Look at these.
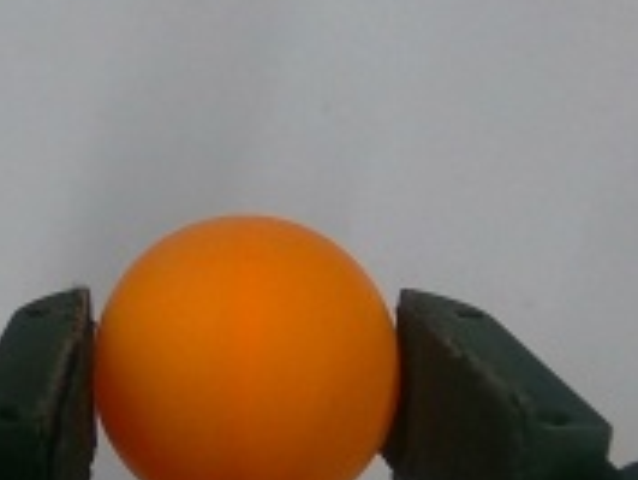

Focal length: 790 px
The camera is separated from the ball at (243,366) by 8.0 centimetres.
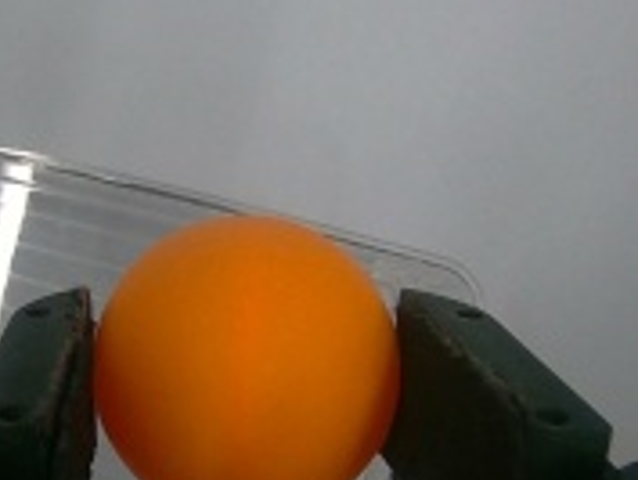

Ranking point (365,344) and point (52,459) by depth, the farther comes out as point (365,344).
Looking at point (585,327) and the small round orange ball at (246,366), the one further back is point (585,327).
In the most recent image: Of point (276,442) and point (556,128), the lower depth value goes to point (276,442).
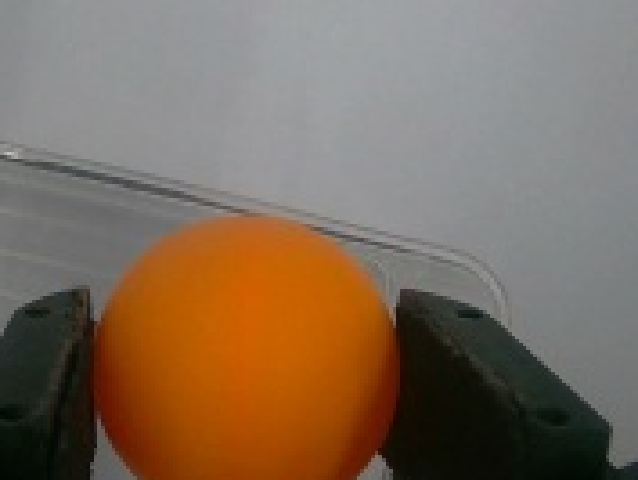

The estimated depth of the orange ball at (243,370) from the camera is 8.0 centimetres.
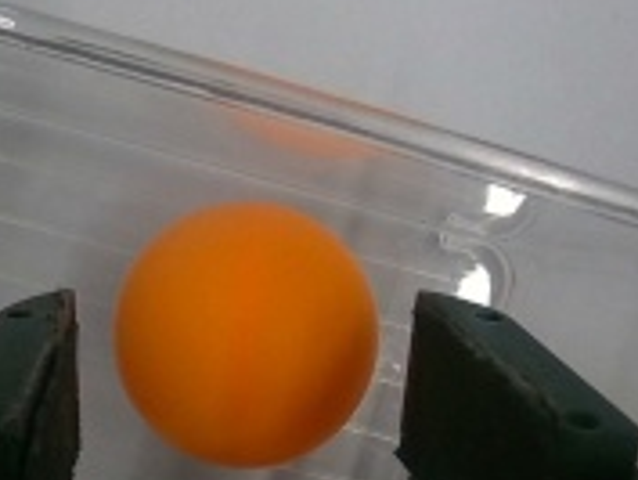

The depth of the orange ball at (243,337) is 8.2 centimetres.
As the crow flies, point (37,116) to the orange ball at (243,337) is 8.5 centimetres.
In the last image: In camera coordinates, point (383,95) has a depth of 15.6 centimetres.
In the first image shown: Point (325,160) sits 31.4 centimetres from the camera.
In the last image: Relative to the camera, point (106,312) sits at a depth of 14.8 centimetres.
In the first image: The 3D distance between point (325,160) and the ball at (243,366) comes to 23.9 centimetres.
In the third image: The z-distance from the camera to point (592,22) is 21.4 centimetres.
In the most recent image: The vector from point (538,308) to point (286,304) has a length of 9.1 centimetres.
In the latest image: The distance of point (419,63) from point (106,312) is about 7.6 centimetres.
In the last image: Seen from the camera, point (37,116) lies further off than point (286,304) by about 6.1 centimetres.
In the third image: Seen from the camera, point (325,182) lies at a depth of 20.8 centimetres.
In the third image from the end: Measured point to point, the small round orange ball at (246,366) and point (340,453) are 1.5 centimetres apart.
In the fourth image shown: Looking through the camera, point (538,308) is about 16.3 centimetres away.
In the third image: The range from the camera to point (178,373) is 8.0 centimetres.
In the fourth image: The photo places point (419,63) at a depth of 15.6 centimetres.
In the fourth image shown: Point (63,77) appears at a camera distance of 14.6 centimetres.
